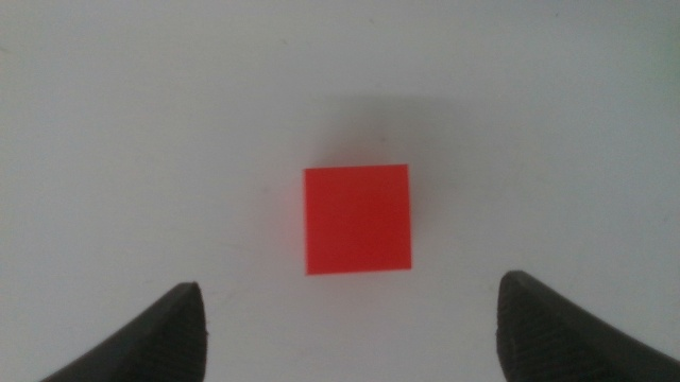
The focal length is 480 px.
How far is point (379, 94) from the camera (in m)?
0.283
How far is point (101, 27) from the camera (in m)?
0.276
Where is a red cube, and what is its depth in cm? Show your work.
Position in the image: (358, 219)
Edges: (355, 165), (358, 271)
Size in pixels = √((358 - 355)² + (271 - 165)²) = 106 px
Real size ≈ 5.1 cm
Depth = focal length · real size / size in pixels = 480 · 5.1 / 106 = 23.1 cm
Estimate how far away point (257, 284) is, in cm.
27.2
